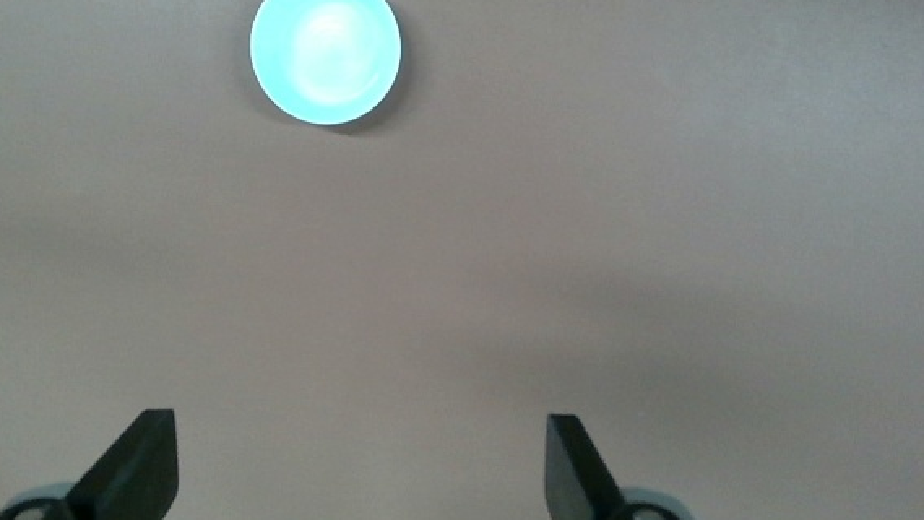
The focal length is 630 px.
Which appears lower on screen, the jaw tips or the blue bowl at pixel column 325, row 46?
The jaw tips.
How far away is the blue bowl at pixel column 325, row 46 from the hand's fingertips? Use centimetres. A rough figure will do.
42cm.
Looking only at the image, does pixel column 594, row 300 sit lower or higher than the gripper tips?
Higher.
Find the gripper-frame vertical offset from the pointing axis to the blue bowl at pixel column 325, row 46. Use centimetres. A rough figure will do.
14cm up.
